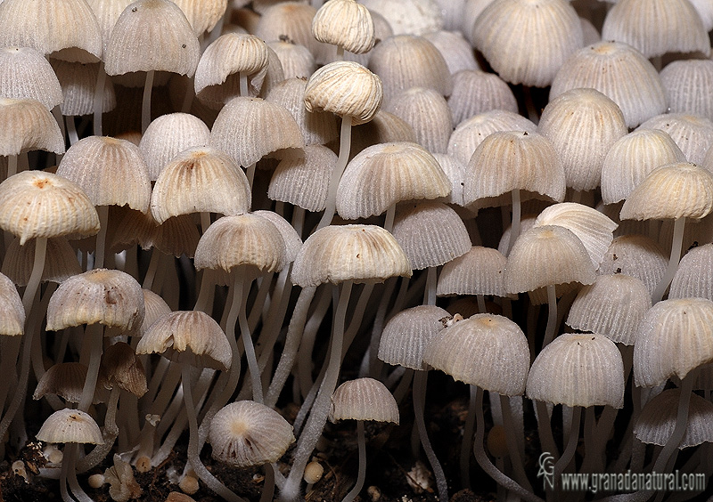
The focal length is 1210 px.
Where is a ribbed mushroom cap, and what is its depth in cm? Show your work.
Pixel: (349, 256)
Opposite edges: (295, 261), (404, 253)
Apparent size = √((404 - 295)² + (261 - 253)²) = 109 px
True size ≈ 1.1 cm
Depth = focal length × true size / apparent size = 1210 × 1.1 / 109 = 12.2 cm
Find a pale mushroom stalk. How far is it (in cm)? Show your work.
Pixel: (290, 344)
Opposite edges: (270, 407), (309, 287)
Apparent size = √((309 - 270)² + (407 - 287)²) = 126 px
True size ≈ 1.5 cm
Depth = focal length × true size / apparent size = 1210 × 1.5 / 126 = 14.4 cm
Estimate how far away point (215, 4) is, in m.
0.145
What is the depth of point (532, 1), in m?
0.157
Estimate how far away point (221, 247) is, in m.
0.122
